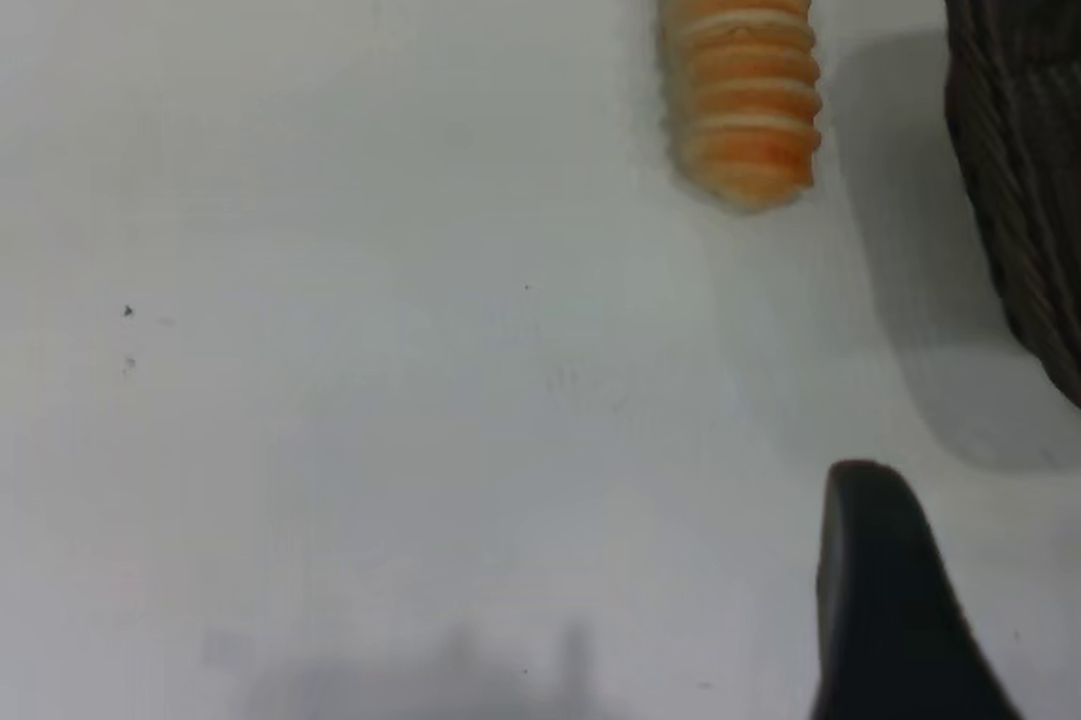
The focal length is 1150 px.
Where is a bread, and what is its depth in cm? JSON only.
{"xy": [739, 42], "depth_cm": 47.1}
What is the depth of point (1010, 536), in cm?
46.8
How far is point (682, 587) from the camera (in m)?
0.444
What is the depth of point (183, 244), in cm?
45.9
